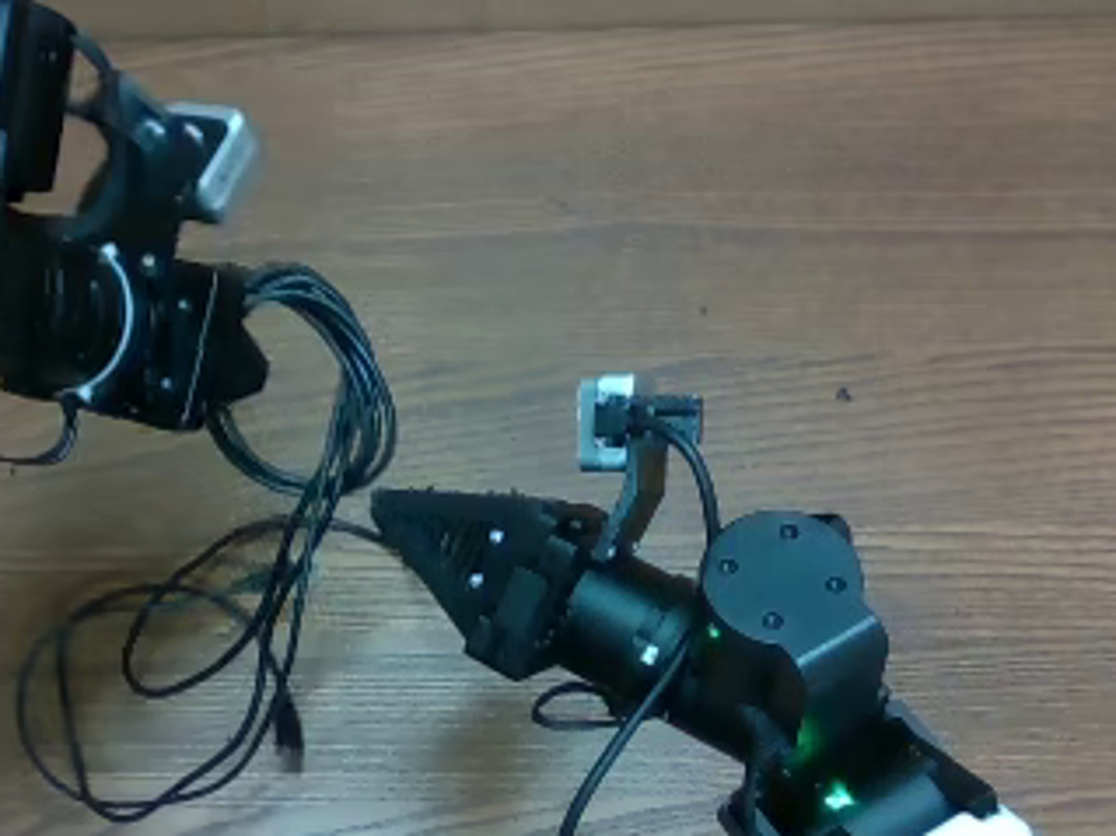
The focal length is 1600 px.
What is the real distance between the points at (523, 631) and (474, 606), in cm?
4.4
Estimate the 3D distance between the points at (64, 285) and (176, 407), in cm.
6.7
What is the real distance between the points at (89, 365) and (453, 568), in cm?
19.5
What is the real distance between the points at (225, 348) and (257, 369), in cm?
2.3
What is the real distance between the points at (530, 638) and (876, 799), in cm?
14.5
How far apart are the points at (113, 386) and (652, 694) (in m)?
0.252
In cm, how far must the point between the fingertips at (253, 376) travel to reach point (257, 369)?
0.6
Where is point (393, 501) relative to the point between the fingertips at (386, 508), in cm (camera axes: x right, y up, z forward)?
0.3, 0.3, -0.7
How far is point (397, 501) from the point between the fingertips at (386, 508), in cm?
0.9
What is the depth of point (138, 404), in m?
0.636
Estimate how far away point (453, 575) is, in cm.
71.0
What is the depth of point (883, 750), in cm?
62.0
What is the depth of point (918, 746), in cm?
61.4
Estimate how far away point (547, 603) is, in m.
0.642
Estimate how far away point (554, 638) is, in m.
0.668
